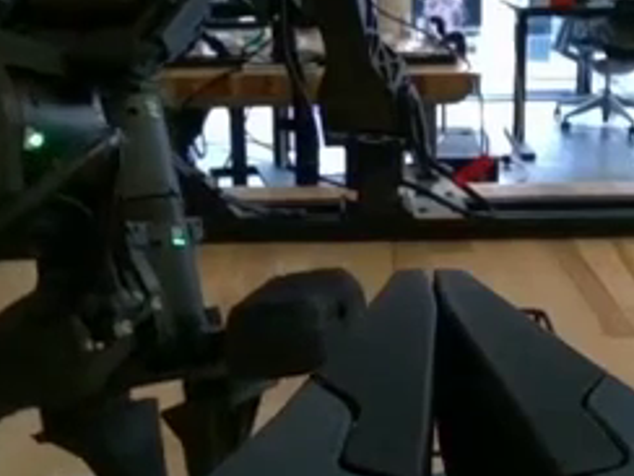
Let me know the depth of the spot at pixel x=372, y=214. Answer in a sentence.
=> From the viewpoint of this photo, the spot at pixel x=372, y=214 is 0.775 metres away.
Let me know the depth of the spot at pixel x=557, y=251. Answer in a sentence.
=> From the viewpoint of this photo, the spot at pixel x=557, y=251 is 0.729 metres away.
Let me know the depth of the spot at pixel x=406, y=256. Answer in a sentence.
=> From the viewpoint of this photo, the spot at pixel x=406, y=256 is 0.736 metres away.
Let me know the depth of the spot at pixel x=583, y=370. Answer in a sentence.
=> From the viewpoint of this photo, the spot at pixel x=583, y=370 is 0.077 metres away.
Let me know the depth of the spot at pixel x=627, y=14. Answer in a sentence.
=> From the viewpoint of this photo, the spot at pixel x=627, y=14 is 3.566 metres away.
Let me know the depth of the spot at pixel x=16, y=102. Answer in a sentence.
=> From the viewpoint of this photo, the spot at pixel x=16, y=102 is 0.299 metres away.
